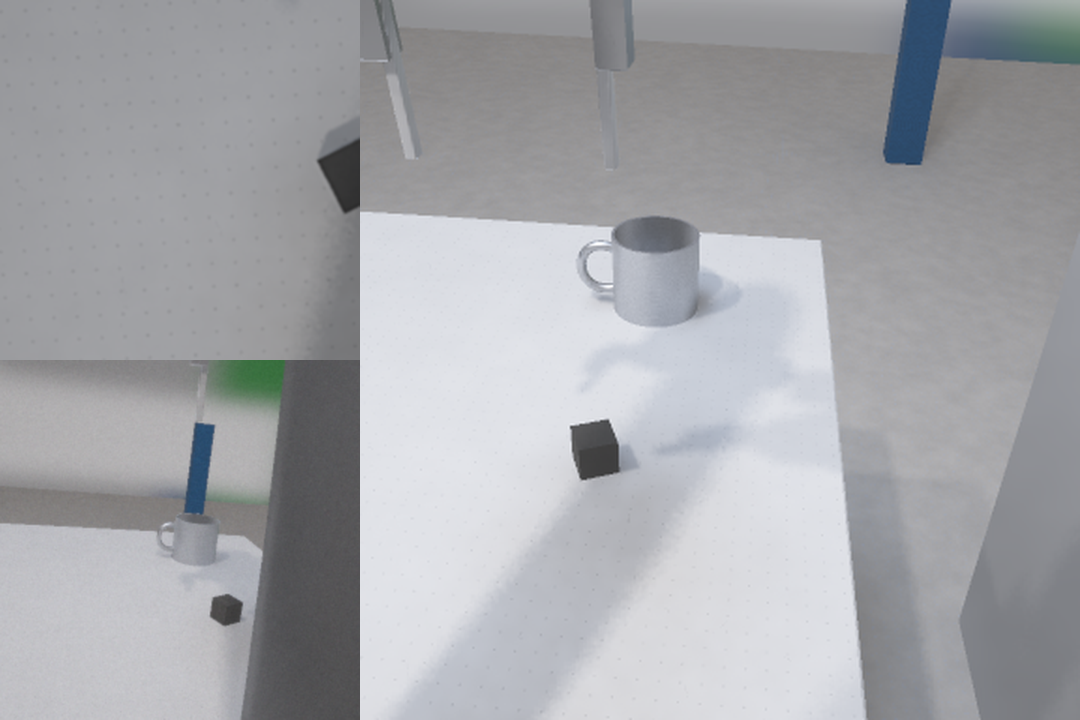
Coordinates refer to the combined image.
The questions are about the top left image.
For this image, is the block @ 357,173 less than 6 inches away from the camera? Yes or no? no
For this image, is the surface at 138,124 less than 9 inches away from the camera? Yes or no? no
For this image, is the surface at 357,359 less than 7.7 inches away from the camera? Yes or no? no
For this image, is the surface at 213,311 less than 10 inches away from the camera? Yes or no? no
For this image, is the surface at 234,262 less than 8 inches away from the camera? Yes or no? no
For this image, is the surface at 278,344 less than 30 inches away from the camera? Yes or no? yes
